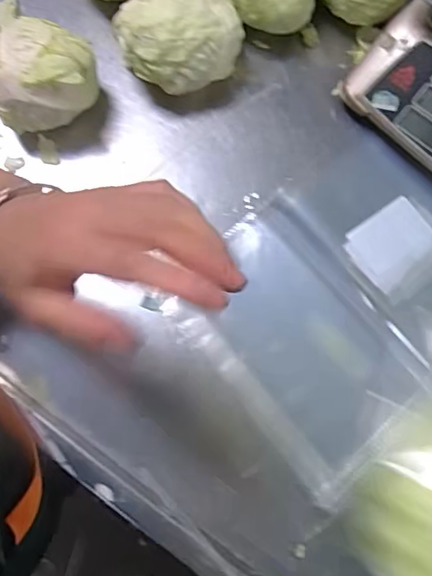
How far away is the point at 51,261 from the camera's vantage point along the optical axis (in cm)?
24.1

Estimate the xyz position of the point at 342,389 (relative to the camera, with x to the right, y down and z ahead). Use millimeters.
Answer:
(127, 96, 559)

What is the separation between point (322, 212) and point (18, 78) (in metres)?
0.358

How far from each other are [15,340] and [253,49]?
17.64 inches

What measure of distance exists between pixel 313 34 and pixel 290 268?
30.4cm

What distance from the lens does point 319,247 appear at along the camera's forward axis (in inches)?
22.97

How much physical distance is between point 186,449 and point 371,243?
29.1cm

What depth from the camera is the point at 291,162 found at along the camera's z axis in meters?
0.600

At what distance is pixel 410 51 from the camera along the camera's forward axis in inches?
21.71

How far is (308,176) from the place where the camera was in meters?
0.597

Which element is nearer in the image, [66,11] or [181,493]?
[181,493]

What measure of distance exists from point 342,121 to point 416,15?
0.144 metres

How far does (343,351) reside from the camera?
56.6 centimetres

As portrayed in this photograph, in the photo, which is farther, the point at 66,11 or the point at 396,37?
the point at 66,11

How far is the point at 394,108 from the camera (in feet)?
1.876

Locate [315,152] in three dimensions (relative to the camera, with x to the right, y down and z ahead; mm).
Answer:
(118, -164, 603)

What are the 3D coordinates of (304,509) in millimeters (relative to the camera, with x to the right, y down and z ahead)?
(82, 202, 547)

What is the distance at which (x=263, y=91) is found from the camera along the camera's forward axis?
0.608 m

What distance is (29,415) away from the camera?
1.677 ft

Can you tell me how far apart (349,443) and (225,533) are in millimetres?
145
